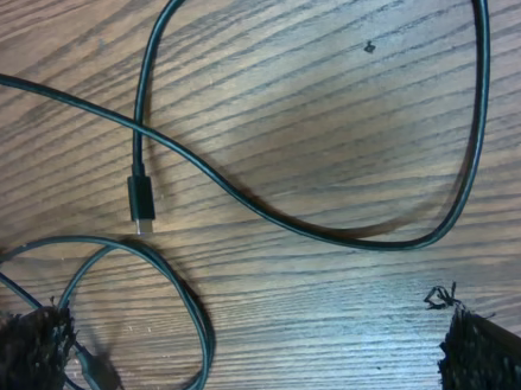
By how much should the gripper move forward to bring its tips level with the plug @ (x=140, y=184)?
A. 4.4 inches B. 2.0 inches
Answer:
A. 4.4 inches
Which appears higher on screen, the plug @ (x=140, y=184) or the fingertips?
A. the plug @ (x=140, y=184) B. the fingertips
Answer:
A. the plug @ (x=140, y=184)
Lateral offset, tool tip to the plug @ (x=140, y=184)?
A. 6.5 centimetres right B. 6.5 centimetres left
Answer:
B. 6.5 centimetres left
